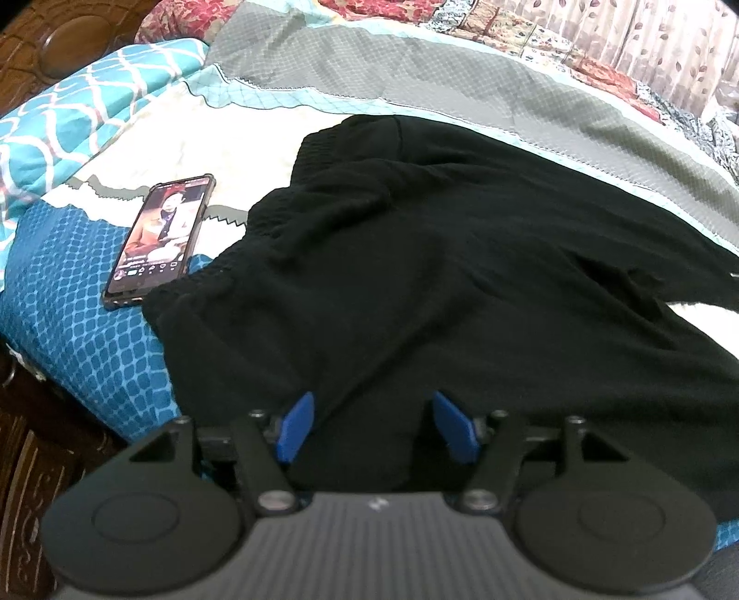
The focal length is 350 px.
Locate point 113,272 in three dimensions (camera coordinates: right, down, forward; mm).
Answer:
(-218, -39, 220)

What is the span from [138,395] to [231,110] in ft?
1.57

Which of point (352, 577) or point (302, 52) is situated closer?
point (352, 577)

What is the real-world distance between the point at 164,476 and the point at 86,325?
0.736 feet

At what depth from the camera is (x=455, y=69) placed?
515 millimetres

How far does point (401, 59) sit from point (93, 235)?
599mm

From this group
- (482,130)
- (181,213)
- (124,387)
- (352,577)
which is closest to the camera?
(352,577)

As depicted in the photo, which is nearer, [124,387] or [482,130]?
[124,387]

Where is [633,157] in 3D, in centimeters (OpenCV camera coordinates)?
(51.0, -32.5, 49.0)

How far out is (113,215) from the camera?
0.27m

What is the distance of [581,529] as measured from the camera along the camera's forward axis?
46mm

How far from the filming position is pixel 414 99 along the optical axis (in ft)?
1.62

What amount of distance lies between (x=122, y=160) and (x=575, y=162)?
0.68 meters

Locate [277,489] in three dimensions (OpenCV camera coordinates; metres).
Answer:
(-0.021, 0.035, 0.063)

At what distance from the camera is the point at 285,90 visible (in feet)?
1.62

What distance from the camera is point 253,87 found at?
499 millimetres

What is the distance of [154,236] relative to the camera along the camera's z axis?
245 mm

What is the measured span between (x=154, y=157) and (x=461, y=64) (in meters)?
0.55

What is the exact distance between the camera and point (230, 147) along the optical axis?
0.35m

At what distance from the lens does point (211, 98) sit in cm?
46.8

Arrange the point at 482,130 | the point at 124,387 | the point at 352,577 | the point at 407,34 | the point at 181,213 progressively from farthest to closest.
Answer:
the point at 407,34
the point at 482,130
the point at 181,213
the point at 124,387
the point at 352,577

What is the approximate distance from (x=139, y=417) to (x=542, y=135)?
65.3cm

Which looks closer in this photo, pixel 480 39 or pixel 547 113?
pixel 547 113
